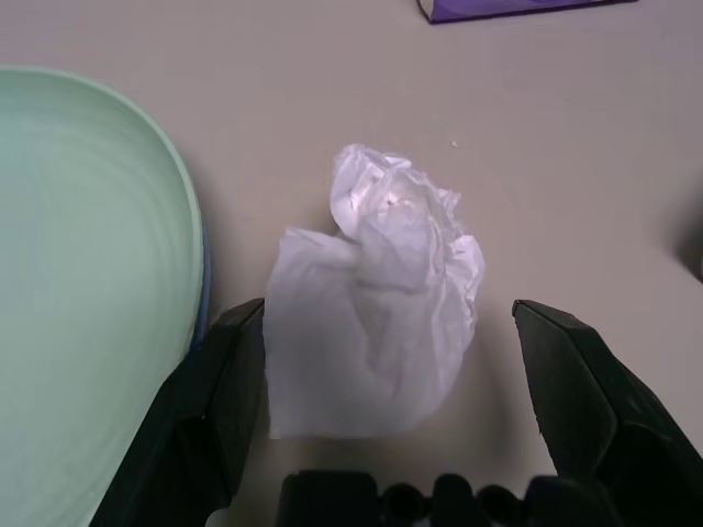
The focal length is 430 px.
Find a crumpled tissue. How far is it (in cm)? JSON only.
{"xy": [378, 296], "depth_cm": 10.5}
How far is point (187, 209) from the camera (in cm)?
14.3
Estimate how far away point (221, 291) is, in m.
0.153
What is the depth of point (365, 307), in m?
0.106
